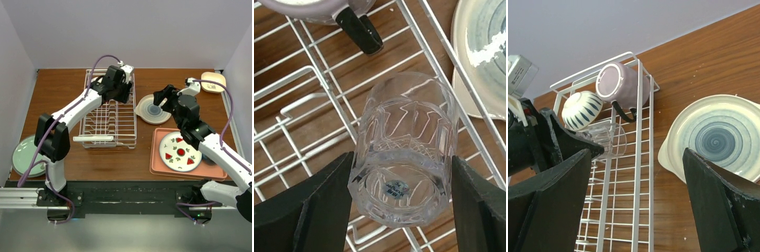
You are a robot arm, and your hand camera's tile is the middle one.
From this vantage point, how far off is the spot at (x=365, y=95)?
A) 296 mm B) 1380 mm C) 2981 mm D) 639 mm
A) 296 mm
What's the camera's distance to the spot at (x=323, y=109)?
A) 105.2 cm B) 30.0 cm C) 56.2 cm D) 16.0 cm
B) 30.0 cm
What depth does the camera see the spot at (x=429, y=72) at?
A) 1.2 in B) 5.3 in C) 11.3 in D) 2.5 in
C) 11.3 in
